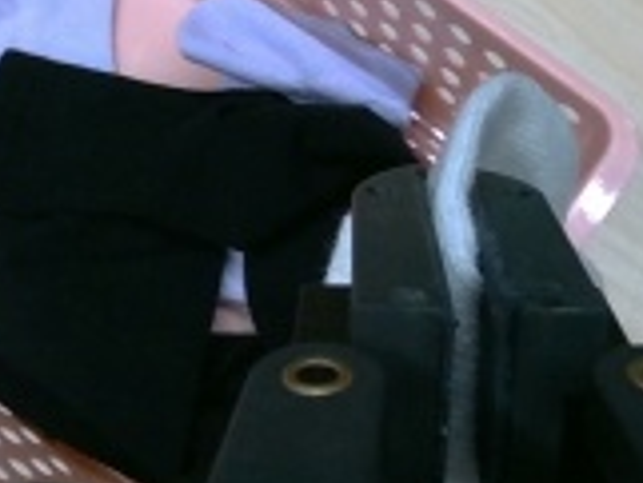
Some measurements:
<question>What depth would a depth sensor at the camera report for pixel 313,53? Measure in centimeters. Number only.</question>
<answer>33.5</answer>
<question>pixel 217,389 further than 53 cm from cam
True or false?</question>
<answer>false</answer>
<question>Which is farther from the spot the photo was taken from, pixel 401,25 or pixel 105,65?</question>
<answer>pixel 105,65</answer>
